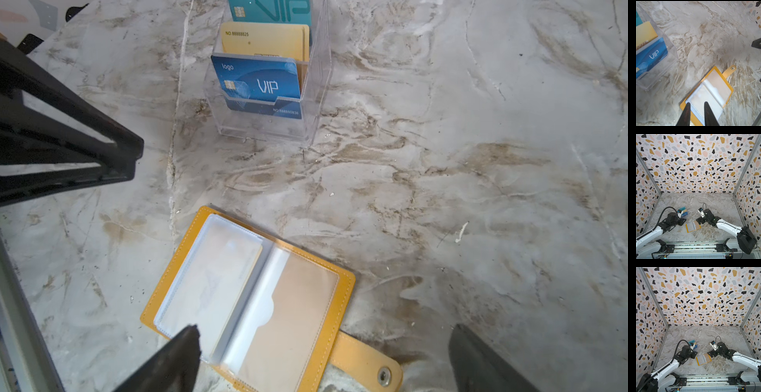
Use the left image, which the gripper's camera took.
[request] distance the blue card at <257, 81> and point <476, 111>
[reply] 20.6cm
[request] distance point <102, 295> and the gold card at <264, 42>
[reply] 26.7cm
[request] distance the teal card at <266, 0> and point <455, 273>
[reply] 27.9cm
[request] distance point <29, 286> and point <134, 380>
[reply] 31.2cm
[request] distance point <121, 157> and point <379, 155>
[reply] 19.1cm
